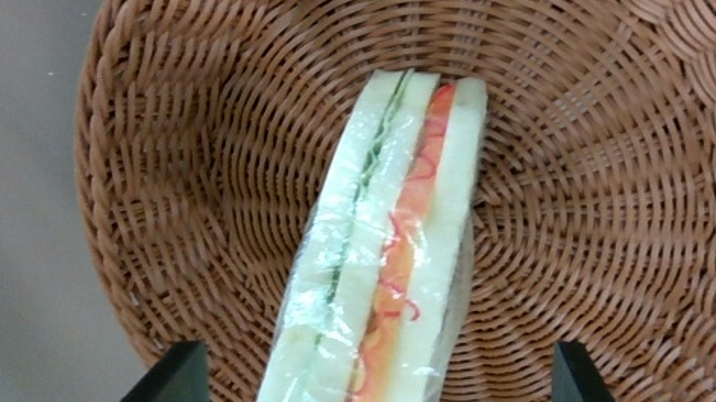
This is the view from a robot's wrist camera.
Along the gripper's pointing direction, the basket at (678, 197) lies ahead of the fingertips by 7 centimeters.
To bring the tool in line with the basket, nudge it right.
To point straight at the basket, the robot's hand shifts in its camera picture up.
